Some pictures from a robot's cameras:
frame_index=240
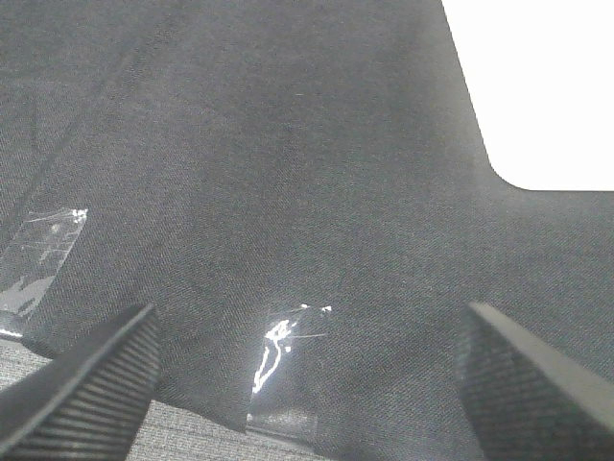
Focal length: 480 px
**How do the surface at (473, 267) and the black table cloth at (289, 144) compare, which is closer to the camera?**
the surface at (473, 267)

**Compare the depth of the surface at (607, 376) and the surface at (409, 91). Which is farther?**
the surface at (409, 91)

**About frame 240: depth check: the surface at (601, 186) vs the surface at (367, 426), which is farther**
the surface at (601, 186)

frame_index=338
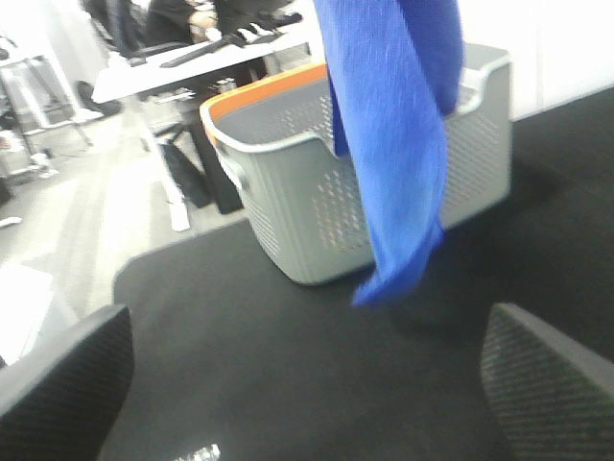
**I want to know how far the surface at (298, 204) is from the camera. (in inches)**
17.6 inches

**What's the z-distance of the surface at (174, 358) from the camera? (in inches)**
18.5 inches

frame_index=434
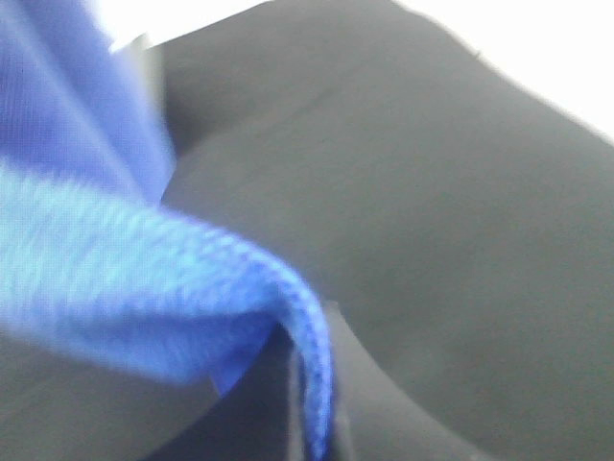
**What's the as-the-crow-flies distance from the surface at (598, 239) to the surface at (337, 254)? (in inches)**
14.3 inches

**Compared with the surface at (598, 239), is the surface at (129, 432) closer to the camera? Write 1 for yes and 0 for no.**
1

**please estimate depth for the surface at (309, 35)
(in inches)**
33.3 inches

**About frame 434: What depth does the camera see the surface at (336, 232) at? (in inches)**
24.2 inches

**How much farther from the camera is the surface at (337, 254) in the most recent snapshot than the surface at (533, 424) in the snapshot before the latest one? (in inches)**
20.1 inches

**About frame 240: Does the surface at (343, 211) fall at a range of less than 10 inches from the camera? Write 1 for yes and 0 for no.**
0

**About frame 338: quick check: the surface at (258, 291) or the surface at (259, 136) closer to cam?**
the surface at (258, 291)

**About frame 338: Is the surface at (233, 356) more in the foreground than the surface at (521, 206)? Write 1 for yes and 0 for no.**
1

